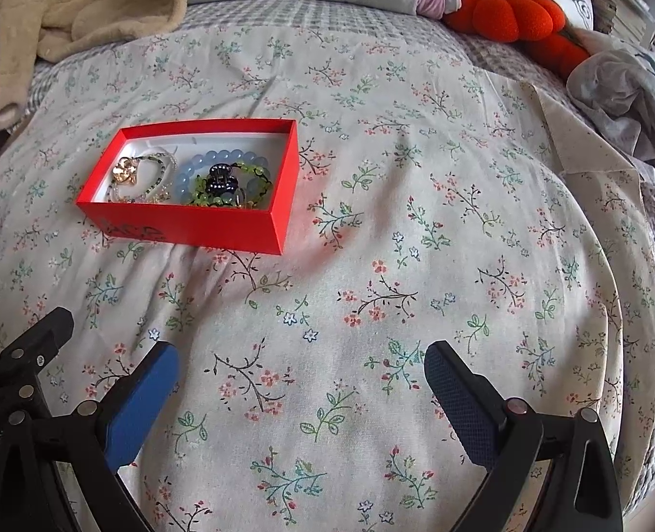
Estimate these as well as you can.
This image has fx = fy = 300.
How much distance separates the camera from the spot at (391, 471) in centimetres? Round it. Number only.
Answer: 16
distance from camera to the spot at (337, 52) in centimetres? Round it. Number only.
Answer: 36
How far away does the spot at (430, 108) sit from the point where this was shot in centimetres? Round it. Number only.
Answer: 36
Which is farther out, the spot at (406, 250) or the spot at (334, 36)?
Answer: spot at (334, 36)
